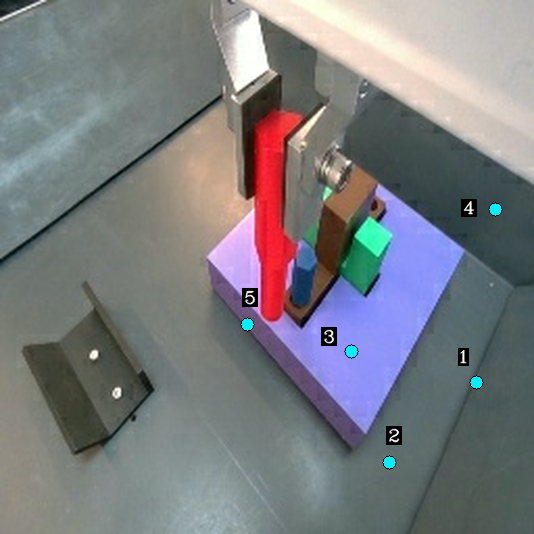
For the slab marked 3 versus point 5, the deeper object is point 5.
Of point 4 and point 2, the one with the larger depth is point 4.
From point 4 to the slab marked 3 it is 27cm.
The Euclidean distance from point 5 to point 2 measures 20cm.
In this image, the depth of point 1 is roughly 38cm.
